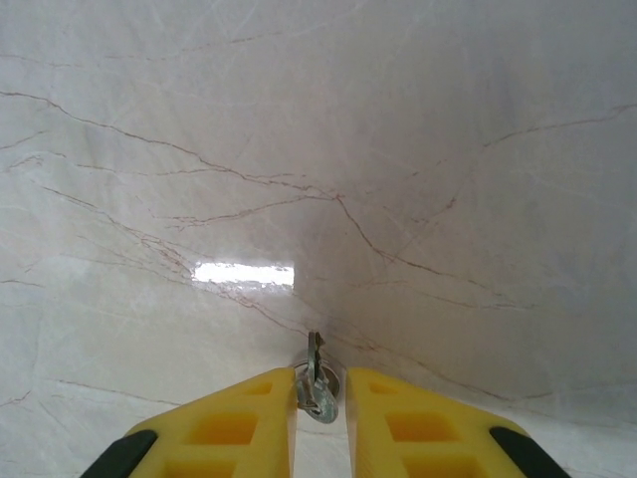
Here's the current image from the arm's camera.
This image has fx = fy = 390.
distance from the key at x=316, y=364 to the spot at x=55, y=89?
9.5 centimetres.

Work out how far the key at x=316, y=364 is from the camera's viewpoint.
10.0 centimetres.

Determine the distance from the table at x=449, y=150 to the spot at x=479, y=115.
0.8 centimetres.

Could you estimate how far the table at x=449, y=150 is from the camera?
7.6 centimetres.

